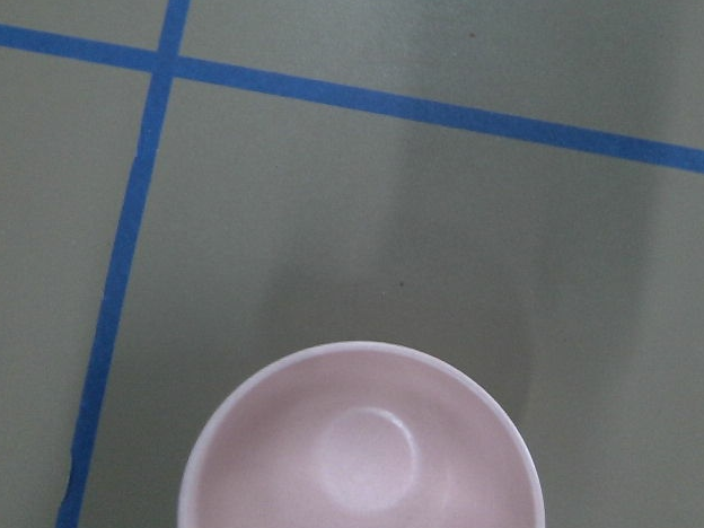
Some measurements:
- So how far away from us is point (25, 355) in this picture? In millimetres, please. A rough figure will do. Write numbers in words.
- Two hundred thirty-seven millimetres.
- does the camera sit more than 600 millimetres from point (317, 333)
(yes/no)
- No.
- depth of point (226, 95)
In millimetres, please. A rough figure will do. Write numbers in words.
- Two hundred thirty-six millimetres.
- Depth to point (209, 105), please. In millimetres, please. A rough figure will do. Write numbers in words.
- Two hundred thirty-six millimetres.
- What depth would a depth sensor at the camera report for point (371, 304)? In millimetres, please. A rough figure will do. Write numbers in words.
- Two hundred thirty-three millimetres.
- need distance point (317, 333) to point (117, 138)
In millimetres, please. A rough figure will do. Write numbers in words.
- One hundred twenty-seven millimetres.
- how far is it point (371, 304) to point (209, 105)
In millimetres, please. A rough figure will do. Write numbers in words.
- One hundred sixteen millimetres.
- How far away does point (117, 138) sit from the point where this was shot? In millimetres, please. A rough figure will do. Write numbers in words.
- Two hundred thirty-seven millimetres.
